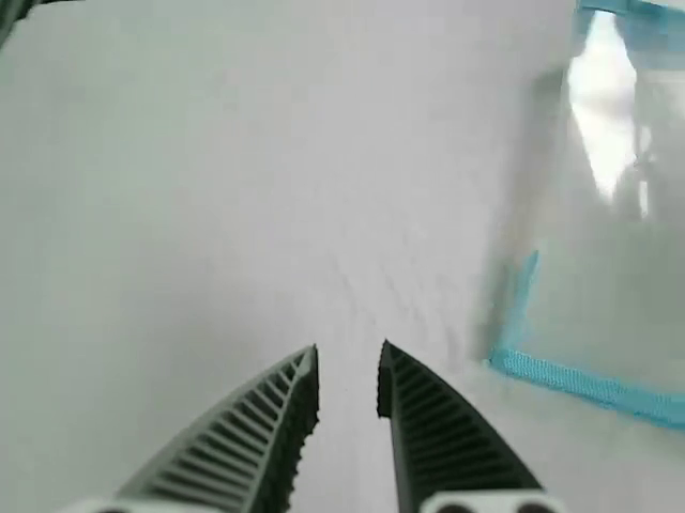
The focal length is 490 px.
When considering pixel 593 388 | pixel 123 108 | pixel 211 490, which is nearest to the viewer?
pixel 211 490

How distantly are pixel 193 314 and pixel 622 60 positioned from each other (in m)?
0.284

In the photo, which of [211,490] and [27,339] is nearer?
[211,490]

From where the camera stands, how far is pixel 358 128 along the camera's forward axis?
292mm

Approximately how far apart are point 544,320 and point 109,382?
9.64 inches

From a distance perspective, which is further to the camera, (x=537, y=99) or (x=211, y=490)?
(x=537, y=99)

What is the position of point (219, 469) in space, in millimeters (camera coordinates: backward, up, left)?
(-84, -38, 19)

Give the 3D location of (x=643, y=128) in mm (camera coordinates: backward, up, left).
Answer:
(-263, 66, -169)

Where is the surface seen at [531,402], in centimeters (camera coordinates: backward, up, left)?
(-24.4, -7.6, -10.0)

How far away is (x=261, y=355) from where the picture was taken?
273 mm

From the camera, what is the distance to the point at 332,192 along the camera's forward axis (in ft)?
0.940

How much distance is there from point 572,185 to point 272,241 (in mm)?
169

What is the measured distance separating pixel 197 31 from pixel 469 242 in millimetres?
227

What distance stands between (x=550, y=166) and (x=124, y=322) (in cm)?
26.0

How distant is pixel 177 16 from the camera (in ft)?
1.095

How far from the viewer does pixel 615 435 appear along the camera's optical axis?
0.768 feet

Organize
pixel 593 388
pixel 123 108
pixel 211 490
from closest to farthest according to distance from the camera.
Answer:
pixel 211 490
pixel 593 388
pixel 123 108

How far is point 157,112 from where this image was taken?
0.320 meters

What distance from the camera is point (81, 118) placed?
1.080 ft

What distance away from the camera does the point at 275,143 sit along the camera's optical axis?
0.300m

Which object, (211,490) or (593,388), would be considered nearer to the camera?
(211,490)

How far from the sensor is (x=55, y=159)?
0.326 metres

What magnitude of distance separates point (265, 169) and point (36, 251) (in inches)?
6.20
